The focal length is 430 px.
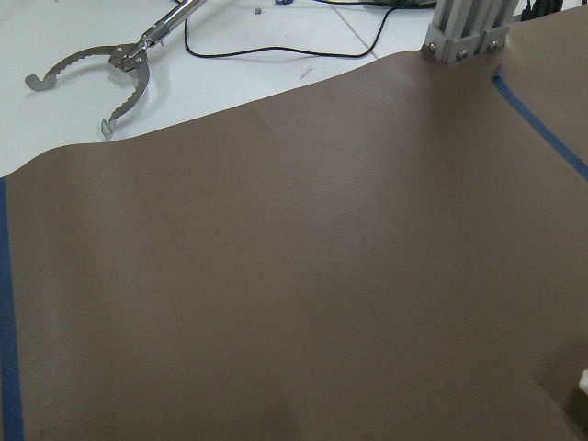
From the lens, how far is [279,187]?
30.9 centimetres

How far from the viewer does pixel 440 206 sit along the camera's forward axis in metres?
0.296

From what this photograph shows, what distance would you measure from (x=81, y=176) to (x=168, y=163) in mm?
64

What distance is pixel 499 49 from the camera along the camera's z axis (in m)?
0.386

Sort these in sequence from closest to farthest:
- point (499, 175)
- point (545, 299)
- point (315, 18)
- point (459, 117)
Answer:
point (545, 299) < point (499, 175) < point (459, 117) < point (315, 18)

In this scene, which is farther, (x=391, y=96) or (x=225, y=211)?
(x=391, y=96)

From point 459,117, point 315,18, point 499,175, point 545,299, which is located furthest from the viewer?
point 315,18

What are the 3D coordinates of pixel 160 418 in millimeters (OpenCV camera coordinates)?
(-71, 103, 225)

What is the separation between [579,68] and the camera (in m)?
0.377

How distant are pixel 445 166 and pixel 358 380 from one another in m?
0.170

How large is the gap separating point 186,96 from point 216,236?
0.292m

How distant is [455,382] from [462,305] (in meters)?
0.046

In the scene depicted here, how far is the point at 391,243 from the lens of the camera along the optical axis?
0.281 metres

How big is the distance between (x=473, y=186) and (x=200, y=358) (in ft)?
0.714

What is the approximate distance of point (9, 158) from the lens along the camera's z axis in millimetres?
465

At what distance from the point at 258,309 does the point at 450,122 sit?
8.43 inches

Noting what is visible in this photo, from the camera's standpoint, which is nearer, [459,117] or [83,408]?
[83,408]

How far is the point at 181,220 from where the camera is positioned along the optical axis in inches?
11.59

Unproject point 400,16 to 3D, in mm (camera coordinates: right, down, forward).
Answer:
(148, -290, 597)

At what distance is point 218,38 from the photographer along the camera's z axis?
22.85 inches

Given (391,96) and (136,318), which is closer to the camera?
(136,318)

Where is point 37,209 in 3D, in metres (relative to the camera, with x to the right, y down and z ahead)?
(-0.181, -0.009, 0.301)

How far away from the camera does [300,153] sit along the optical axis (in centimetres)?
32.6
